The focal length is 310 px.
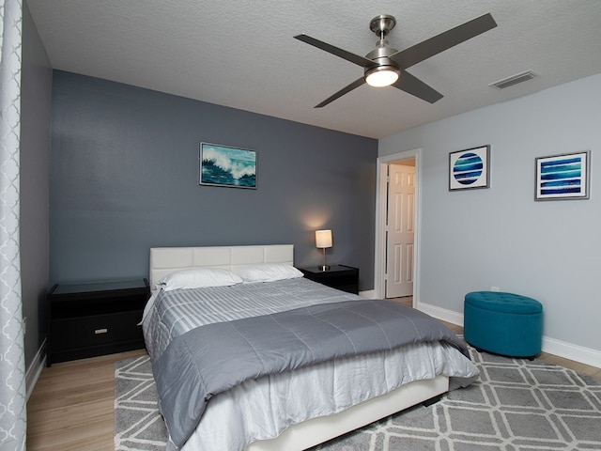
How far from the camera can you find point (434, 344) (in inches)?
81.9

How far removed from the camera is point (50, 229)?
2863mm

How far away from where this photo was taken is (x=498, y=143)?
11.3ft

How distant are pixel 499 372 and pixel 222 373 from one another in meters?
2.43

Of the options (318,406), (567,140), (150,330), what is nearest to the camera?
(318,406)

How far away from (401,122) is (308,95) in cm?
155

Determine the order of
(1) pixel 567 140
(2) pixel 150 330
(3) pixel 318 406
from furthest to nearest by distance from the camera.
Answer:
(1) pixel 567 140, (2) pixel 150 330, (3) pixel 318 406

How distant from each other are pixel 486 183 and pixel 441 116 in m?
1.03

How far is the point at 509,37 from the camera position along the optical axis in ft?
7.25

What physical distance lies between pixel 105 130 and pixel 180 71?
1.00 meters

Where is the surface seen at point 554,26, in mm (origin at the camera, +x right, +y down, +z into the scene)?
(1719, -1344, 2080)

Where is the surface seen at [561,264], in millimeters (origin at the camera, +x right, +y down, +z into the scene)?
(2517, 376, 2969)

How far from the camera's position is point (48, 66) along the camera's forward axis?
2.69 m

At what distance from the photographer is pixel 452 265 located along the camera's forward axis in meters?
3.94

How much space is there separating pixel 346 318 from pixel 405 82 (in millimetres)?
1654

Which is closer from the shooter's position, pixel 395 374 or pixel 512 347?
pixel 395 374

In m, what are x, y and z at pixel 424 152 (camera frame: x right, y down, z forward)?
(1.73, -1.01, 4.27)

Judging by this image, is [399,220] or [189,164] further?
[399,220]

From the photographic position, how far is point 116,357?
2.77 metres

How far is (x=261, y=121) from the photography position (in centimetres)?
397

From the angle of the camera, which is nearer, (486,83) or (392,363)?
(392,363)

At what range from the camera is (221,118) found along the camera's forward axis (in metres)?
3.68

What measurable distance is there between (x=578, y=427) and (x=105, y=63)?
14.6 ft
